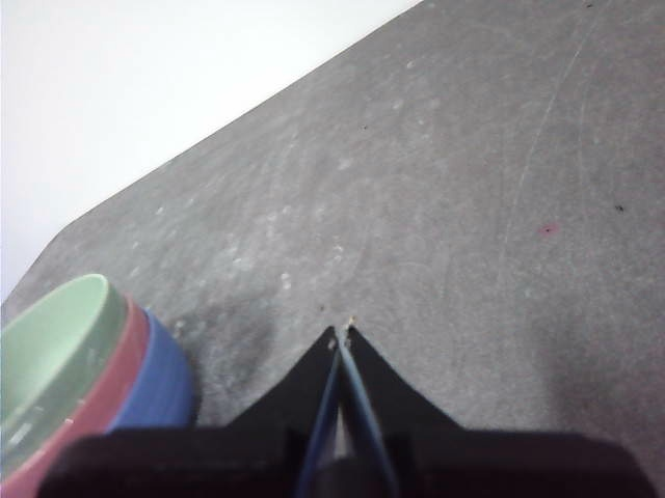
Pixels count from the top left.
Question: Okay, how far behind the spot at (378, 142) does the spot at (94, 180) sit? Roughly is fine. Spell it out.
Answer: four hundred fifty-two millimetres

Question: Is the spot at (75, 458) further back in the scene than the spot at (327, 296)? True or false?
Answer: false

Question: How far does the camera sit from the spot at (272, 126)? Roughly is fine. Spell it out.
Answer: six hundred sixty-five millimetres

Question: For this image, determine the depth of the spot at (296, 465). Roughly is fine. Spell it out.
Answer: sixty-seven millimetres

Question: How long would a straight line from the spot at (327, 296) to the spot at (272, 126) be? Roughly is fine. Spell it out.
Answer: three hundred ninety-six millimetres

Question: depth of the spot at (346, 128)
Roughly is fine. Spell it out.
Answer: five hundred sixteen millimetres

